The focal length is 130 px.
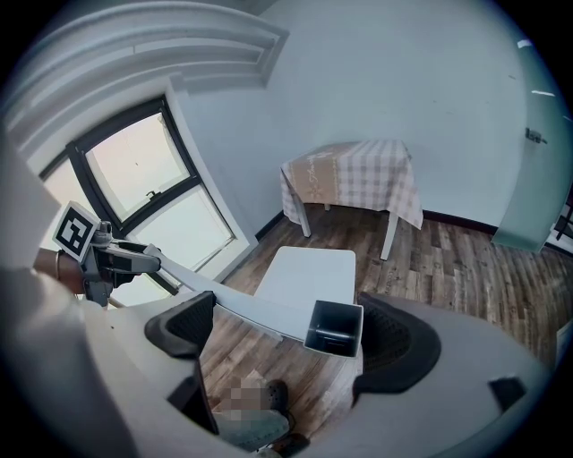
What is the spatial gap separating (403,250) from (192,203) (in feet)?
6.423

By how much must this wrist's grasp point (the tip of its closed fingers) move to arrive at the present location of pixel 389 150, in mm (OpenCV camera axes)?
(576, -477, 471)

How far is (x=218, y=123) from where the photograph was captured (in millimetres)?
932

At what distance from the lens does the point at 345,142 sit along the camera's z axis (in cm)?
105.8

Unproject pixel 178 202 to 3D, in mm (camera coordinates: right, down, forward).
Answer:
(-991, -241, 1077)

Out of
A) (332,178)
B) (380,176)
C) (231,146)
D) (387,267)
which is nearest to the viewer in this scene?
(380,176)

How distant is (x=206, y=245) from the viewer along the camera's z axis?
1.402 metres

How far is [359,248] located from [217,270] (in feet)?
4.409

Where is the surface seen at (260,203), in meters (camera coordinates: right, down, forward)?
(-0.261, -0.273, 1.473)

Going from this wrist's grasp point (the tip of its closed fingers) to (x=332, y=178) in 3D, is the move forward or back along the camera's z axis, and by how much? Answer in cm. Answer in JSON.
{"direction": "forward", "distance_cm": 65.1}

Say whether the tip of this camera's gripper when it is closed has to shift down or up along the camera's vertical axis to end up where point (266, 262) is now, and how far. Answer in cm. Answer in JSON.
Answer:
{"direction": "down", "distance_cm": 27.3}

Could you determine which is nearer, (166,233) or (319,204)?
(166,233)

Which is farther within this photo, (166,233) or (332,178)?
(166,233)

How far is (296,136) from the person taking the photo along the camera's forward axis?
53.87 inches

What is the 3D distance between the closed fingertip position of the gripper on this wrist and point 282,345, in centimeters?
87.1

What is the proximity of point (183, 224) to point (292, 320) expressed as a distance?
1.489 m

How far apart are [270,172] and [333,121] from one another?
0.838m

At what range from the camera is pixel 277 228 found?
5.409ft

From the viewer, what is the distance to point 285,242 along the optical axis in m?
1.406

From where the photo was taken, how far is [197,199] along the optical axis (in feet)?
4.065

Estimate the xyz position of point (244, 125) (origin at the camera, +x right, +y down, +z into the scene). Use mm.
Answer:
(-388, -1003, 1119)

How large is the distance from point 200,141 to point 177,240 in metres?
0.938

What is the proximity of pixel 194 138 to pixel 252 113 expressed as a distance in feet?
2.294

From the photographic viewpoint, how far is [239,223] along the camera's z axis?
1280 mm

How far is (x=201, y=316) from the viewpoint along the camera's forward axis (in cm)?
7.0

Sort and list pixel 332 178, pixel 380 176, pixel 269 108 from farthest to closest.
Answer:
pixel 269 108
pixel 332 178
pixel 380 176

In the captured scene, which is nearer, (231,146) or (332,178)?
(332,178)
